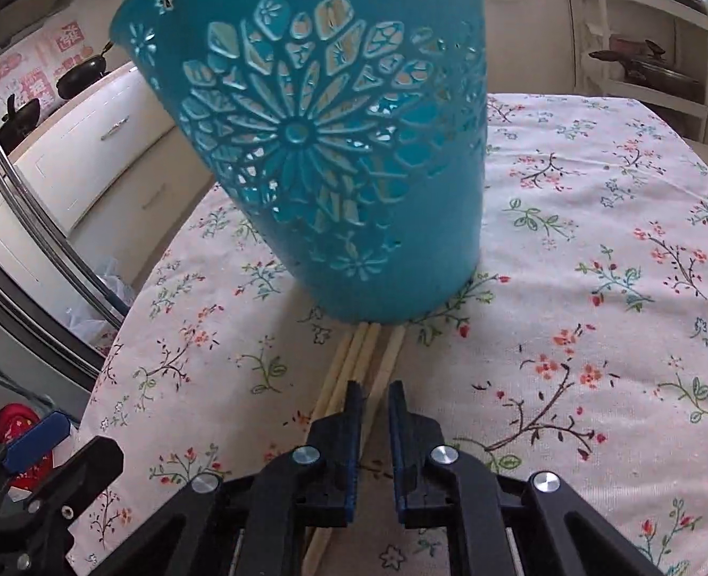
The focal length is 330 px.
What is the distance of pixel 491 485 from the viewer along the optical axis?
0.06 m

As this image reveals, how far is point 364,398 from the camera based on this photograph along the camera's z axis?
130mm

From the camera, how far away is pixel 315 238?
110 millimetres

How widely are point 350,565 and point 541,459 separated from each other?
0.261 ft

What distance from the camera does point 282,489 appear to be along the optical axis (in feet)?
0.21

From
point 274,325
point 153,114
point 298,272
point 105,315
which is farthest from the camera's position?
point 153,114

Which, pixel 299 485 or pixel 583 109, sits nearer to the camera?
pixel 299 485

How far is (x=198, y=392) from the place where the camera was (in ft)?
0.52

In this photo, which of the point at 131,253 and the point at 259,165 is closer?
the point at 259,165

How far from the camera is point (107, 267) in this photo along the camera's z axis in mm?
790

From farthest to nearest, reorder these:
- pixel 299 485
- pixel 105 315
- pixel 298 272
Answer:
1. pixel 105 315
2. pixel 298 272
3. pixel 299 485

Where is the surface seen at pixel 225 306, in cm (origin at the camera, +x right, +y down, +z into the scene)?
(-8.1, 1.1, 19.6)

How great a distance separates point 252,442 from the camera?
131 millimetres

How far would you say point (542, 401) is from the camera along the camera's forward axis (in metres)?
0.10

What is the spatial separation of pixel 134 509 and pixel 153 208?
1.27m

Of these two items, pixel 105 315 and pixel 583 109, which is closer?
pixel 583 109

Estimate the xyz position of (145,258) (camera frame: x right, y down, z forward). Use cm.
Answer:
(-81.5, -12.7, 108.9)

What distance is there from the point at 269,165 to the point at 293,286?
108 millimetres

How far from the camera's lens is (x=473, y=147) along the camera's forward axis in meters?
0.10

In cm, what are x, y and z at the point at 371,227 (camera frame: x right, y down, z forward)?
(0.5, -2.0, 10.4)

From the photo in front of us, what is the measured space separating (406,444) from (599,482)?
2.99 inches

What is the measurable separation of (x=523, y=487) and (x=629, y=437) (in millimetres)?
62

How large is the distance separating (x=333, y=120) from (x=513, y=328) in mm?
109
